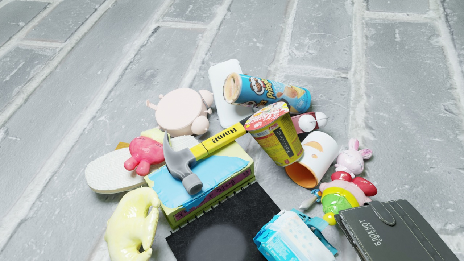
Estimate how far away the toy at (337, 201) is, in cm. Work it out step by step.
Opposite edges: (299, 208), (376, 190)
Physical size ~ 16.1 cm
Size in the image = sqrt((376 - 299)**2 + (208 - 190)**2) = 79 px
Focal length ~ 330 px
Distance = focal length * physical size / size in the image = 330 * 16.1 / 79 = 67.3 cm
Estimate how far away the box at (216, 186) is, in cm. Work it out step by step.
Opposite edges: (161, 209), (250, 156)
Physical size ~ 23.1 cm
Size in the image = sqrt((250 - 161)**2 + (209 - 156)**2) = 104 px
Distance = focal length * physical size / size in the image = 330 * 23.1 / 104 = 73.3 cm
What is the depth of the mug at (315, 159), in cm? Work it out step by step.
Opposite edges: (329, 135), (296, 183)
Physical size ~ 13.2 cm
Size in the image = sqrt((329 - 296)**2 + (183 - 135)**2) = 58 px
Distance = focal length * physical size / size in the image = 330 * 13.2 / 58 = 75.1 cm
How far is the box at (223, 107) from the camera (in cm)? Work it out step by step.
Opposite edges: (220, 62), (237, 122)
Physical size ~ 16.7 cm
Size in the image = sqrt((237 - 220)**2 + (122 - 62)**2) = 62 px
Distance = focal length * physical size / size in the image = 330 * 16.7 / 62 = 88.9 cm
